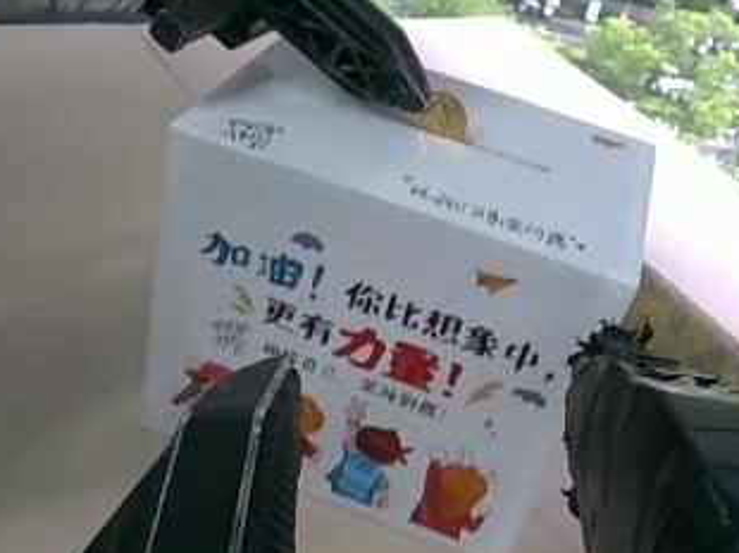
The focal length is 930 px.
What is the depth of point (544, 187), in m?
0.332
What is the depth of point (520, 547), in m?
0.377
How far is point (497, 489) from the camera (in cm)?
34.0
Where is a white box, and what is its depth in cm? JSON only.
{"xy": [427, 270], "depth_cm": 31.3}
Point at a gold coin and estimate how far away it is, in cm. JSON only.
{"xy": [442, 120], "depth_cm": 36.0}
